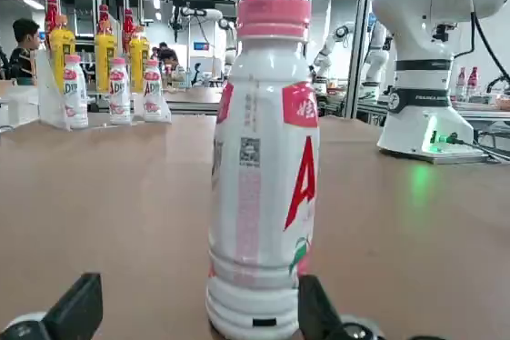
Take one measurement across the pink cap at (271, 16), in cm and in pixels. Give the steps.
Physical size ~ 3.8 cm
Edge pixels: (237, 14), (309, 19)
Size in pixels = sqrt((309 - 237)**2 + (19 - 14)**2) = 72 px
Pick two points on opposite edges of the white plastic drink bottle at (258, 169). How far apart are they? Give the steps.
Physical size ~ 5.9 cm
Edge pixels: (213, 167), (316, 173)
Size in pixels = sqrt((316 - 213)**2 + (173 - 167)**2) = 103 px
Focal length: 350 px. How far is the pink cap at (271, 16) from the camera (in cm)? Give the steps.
Distance = focal length * physical size / size in pixels = 350 * 3.8 / 72 = 18.5 cm
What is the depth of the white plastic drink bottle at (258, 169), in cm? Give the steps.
Distance = focal length * physical size / size in pixels = 350 * 5.9 / 103 = 20.0 cm
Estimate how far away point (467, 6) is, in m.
0.650
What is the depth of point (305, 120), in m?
0.186
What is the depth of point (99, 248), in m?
0.334
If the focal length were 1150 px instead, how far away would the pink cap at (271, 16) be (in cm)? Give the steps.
Distance = focal length * physical size / size in pixels = 1150 * 3.8 / 72 = 60.7 cm
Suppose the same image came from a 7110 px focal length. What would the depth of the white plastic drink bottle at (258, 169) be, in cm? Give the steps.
Distance = focal length * physical size / size in pixels = 7110 * 5.9 / 103 = 407.3 cm
